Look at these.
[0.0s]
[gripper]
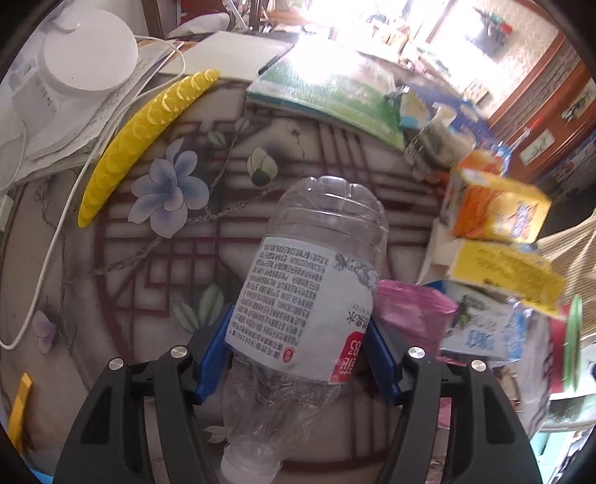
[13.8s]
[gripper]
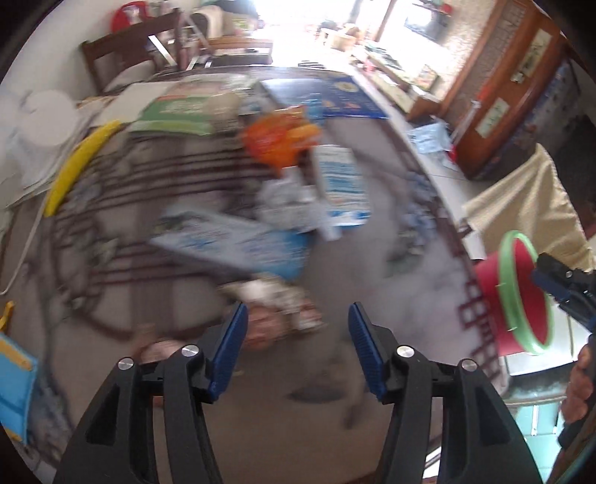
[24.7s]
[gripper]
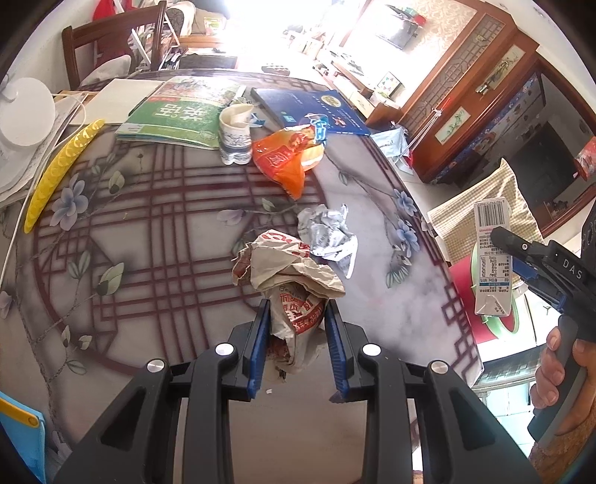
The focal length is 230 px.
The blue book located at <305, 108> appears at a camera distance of 44.2cm.
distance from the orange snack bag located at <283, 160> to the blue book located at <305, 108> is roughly 24.8cm
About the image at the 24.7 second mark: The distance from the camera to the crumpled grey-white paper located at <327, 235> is 24.1cm.
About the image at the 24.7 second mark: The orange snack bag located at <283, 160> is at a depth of 29.5cm.
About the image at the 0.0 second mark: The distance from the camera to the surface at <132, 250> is 13.3cm.
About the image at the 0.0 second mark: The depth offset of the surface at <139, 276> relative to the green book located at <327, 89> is -9.2cm.
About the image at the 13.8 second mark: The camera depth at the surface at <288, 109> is 27.9cm.
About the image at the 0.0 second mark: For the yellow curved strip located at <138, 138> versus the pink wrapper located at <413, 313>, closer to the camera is the pink wrapper.
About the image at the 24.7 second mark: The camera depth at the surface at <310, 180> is 34.3cm.
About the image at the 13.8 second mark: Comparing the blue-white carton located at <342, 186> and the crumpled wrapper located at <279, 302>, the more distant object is the blue-white carton.
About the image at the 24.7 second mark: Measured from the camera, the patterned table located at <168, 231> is 22.5cm away.
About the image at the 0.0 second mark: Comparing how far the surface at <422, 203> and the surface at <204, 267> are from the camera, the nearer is the surface at <204, 267>.
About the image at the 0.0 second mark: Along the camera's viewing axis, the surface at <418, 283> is 17.0cm out.
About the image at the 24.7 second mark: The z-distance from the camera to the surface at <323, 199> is 33.3cm.
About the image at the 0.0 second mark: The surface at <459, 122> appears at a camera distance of 30.8cm.
